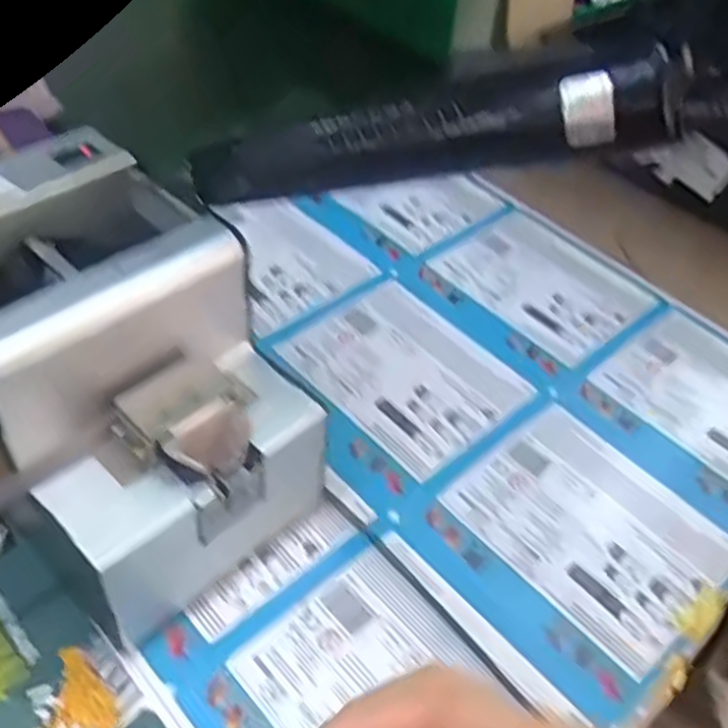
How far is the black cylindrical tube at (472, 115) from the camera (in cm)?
29.3
